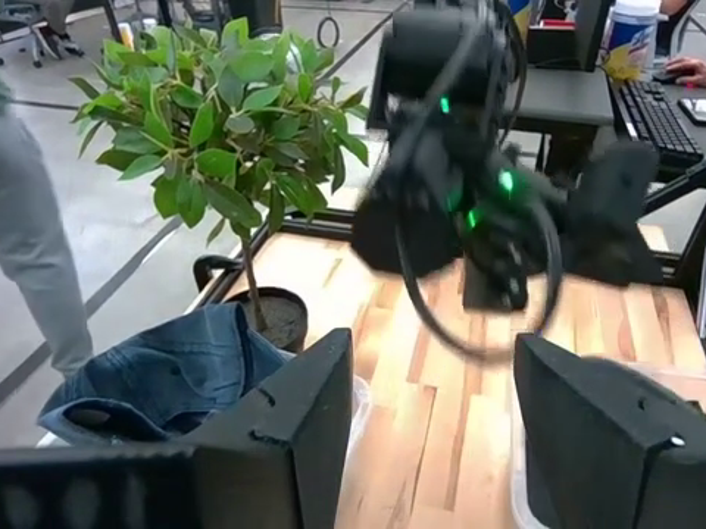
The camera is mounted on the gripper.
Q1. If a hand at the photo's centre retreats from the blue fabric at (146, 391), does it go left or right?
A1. right

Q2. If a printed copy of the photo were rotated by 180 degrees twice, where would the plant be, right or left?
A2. left

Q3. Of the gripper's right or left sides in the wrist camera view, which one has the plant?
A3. left

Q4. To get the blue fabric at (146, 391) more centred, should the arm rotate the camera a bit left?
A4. yes

